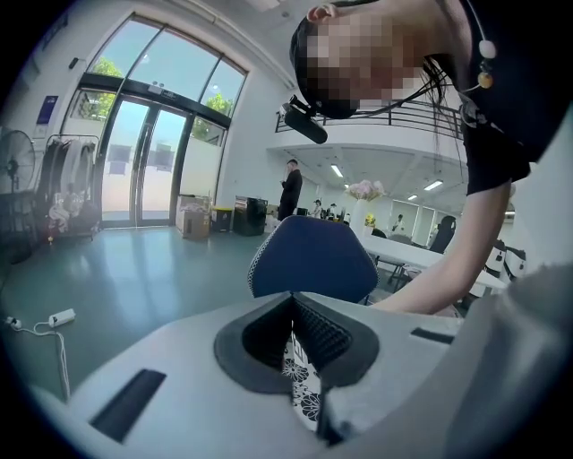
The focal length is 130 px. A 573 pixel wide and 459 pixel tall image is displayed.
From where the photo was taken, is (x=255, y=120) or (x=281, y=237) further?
(x=255, y=120)

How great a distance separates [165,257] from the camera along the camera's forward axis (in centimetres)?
123.3

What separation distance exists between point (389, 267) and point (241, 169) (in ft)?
13.033

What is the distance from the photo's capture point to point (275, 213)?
13.264ft

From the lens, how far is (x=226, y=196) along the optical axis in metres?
2.814

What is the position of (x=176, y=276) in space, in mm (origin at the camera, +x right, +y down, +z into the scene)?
(-1046, 464, 1027)

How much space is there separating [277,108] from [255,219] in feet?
10.602

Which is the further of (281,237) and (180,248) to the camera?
(180,248)

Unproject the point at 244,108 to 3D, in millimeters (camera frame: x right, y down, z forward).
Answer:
(-980, -2721, 2436)

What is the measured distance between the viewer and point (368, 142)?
6.570 ft

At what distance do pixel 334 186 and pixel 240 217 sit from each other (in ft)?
15.870

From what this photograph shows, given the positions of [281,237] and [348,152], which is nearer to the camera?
[281,237]

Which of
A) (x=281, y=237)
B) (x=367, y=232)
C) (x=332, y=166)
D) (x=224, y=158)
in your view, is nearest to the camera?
(x=281, y=237)

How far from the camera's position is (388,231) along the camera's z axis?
523.3 centimetres

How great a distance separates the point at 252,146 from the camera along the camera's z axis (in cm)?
295.7

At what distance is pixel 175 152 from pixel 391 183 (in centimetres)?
603.0

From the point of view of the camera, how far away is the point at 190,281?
1031 millimetres

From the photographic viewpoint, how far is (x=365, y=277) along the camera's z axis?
403 millimetres

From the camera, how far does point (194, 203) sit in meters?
2.131

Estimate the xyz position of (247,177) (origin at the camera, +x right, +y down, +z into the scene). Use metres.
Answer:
(-0.979, -1.211, 3.123)

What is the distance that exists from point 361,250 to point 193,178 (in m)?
3.091

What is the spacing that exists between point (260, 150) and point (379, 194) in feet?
11.029

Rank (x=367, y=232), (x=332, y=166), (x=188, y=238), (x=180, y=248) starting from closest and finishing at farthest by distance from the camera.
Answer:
1. (x=367, y=232)
2. (x=180, y=248)
3. (x=188, y=238)
4. (x=332, y=166)
